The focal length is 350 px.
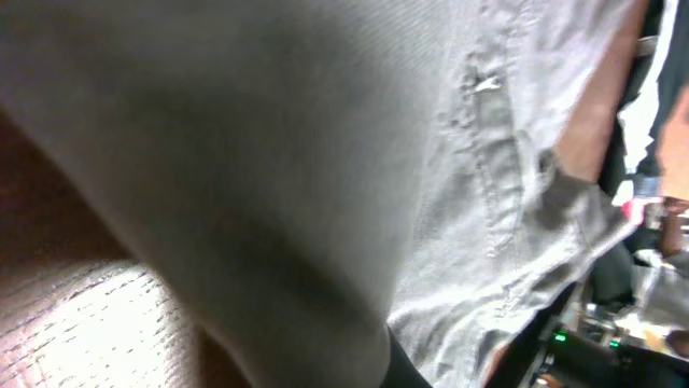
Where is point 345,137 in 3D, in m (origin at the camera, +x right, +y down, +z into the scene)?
(-0.001, -0.021, 0.129)

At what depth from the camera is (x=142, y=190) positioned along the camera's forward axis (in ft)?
0.297

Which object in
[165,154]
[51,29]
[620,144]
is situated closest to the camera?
[51,29]

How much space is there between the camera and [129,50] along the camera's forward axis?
80mm

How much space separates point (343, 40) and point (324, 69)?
0.043 feet

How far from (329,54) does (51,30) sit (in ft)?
0.241

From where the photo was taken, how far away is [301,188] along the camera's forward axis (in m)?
0.119

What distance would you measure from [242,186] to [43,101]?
0.159ft

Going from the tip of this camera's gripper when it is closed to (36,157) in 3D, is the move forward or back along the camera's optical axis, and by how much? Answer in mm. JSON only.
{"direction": "back", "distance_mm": 19}

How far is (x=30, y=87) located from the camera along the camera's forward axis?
2.82 inches

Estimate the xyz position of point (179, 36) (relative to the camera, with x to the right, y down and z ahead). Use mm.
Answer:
(-41, -39, 86)

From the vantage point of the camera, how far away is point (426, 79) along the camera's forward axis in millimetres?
158

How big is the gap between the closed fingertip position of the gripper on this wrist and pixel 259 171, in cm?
4.9

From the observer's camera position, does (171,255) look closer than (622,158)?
Yes

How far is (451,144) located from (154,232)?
0.152 meters

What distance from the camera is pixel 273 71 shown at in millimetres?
105

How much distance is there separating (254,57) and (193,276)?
64mm

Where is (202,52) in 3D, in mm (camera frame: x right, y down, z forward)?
(-37, -37, 90)

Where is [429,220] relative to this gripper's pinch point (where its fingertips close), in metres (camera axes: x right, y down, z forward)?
(0.046, -0.020, 0.096)

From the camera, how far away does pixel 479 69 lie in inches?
7.59

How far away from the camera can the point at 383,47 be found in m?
0.133

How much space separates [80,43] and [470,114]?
176 millimetres

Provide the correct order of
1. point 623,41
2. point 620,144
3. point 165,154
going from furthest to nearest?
point 620,144
point 623,41
point 165,154

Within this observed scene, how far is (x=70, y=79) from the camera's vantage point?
76mm

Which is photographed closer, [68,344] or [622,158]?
[68,344]

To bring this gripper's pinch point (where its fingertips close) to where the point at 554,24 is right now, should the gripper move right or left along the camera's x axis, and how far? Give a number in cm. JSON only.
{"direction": "right", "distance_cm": 14.3}

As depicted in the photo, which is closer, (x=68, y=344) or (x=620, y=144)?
(x=68, y=344)
